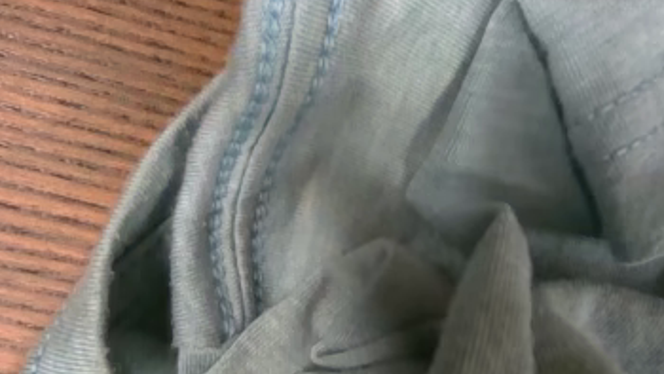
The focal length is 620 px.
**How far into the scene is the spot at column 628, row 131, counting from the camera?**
83 millimeters

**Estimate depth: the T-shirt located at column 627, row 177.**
83 millimeters

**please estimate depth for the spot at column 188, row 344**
82 millimeters

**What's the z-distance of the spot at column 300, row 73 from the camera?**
77 millimeters

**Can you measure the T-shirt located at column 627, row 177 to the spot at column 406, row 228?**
30 millimeters

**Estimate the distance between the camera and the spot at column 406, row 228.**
88 millimeters

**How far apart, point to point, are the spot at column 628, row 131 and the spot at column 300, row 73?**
44 millimeters

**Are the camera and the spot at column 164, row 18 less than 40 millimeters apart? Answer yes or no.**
no

